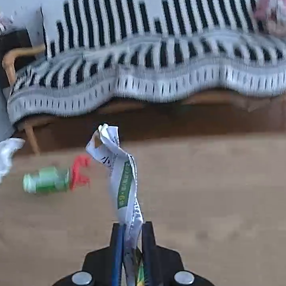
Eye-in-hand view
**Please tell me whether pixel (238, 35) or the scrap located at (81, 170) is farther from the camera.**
Pixel (238, 35) is more distant.

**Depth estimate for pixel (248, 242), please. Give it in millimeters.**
245 mm.

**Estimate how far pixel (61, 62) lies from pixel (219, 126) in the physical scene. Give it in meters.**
Around 0.970 m, point to point.

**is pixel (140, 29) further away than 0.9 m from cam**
yes

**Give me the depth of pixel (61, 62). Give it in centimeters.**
126.3 cm or so.

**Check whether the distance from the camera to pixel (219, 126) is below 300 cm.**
yes

